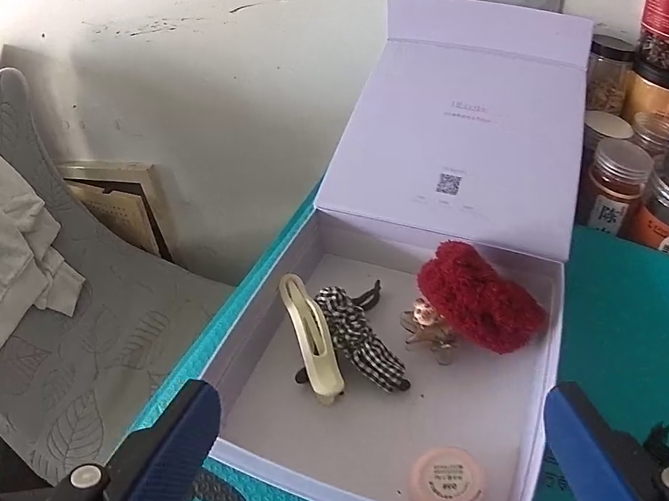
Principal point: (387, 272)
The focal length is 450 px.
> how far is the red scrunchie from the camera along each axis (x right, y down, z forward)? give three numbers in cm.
7.1, 3.8, 31.1
